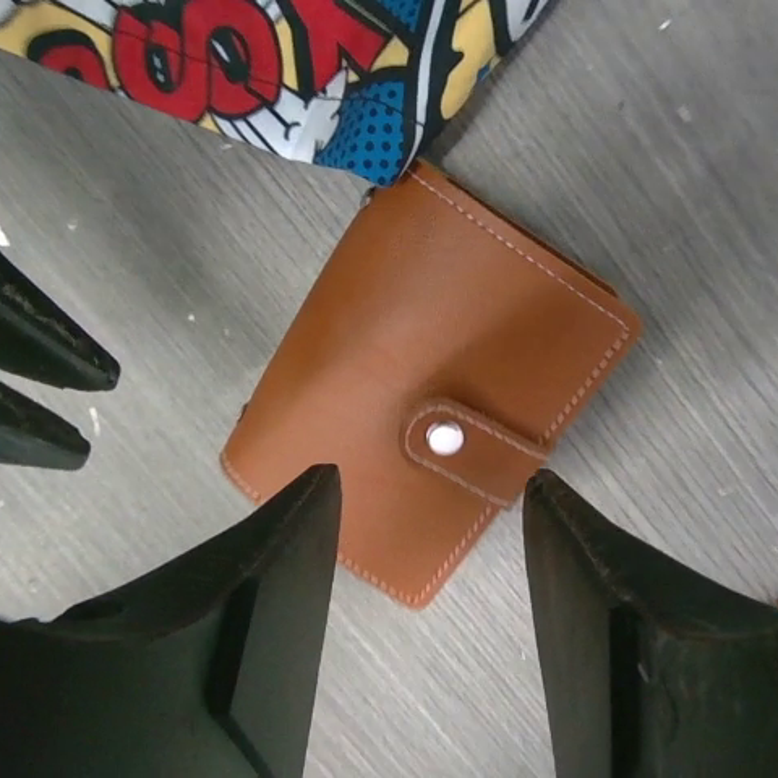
how much further forward from the gripper tips to the comic-print cloth near (279, 51)
A rough figure will do. Spell it out.

four inches

Left or right: where is the comic-print cloth near (279, 51) relative to the jaws?

left

